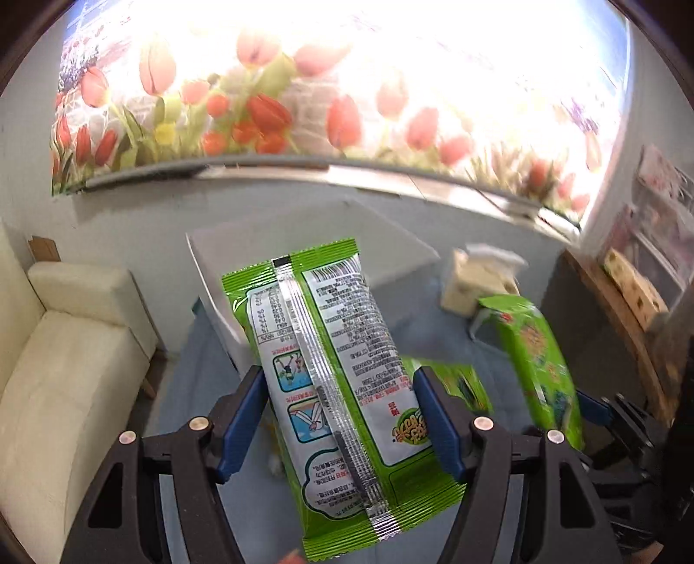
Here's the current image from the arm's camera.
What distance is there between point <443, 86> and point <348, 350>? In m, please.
0.487 m

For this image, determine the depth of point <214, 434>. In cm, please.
6.5 cm

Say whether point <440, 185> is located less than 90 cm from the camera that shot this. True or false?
True

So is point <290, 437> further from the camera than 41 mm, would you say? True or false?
True

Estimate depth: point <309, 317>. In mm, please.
116 mm

